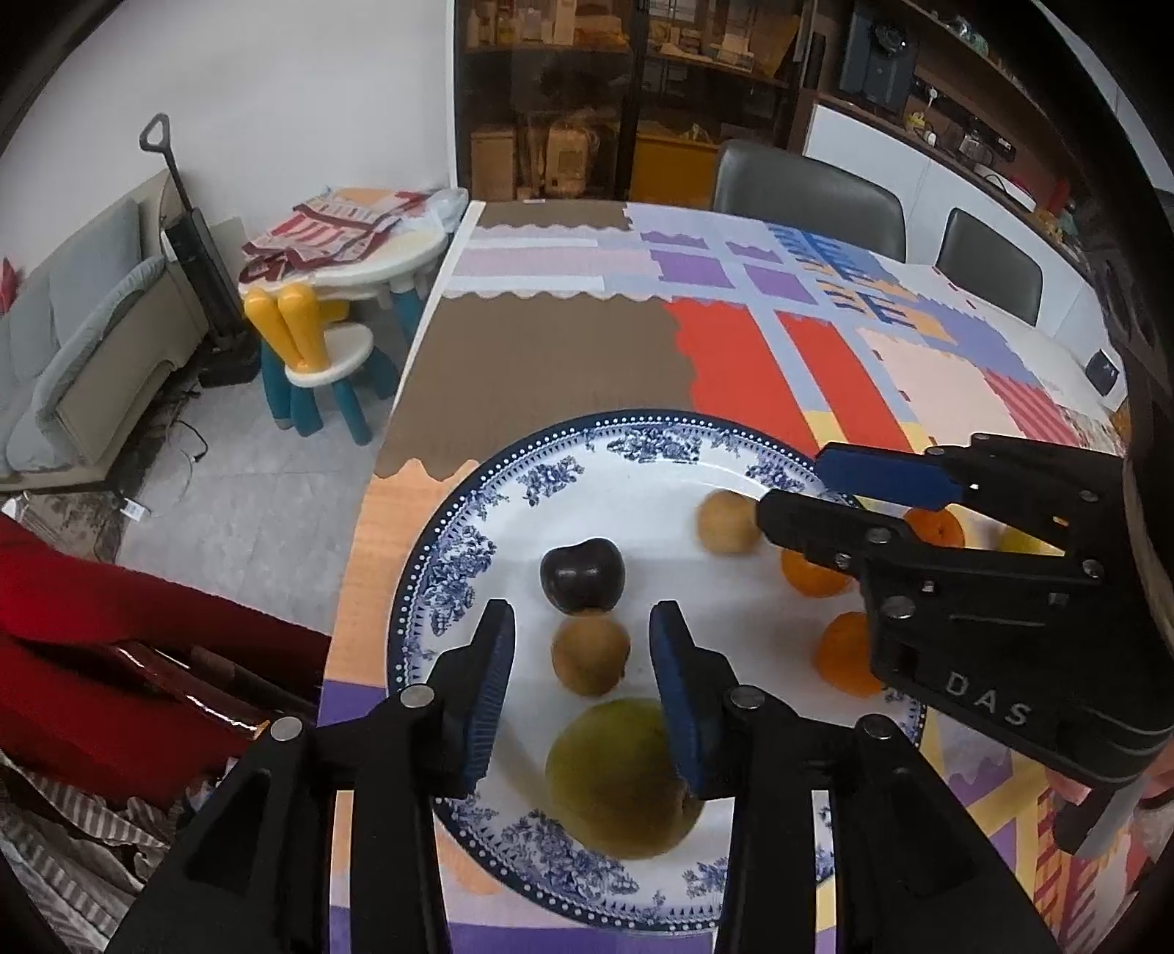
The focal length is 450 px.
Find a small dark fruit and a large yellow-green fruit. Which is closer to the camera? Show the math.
Small dark fruit: at (585, 574), depth ≈ 15.0 cm
Large yellow-green fruit: at (617, 793), depth ≈ 9.1 cm
Compare the depths: 9.1 < 15.0
Answer: large yellow-green fruit
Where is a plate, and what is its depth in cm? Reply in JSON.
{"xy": [629, 478], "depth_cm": 19.9}
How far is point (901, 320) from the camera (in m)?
0.359
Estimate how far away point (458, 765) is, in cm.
6.7
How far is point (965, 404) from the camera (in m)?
0.284
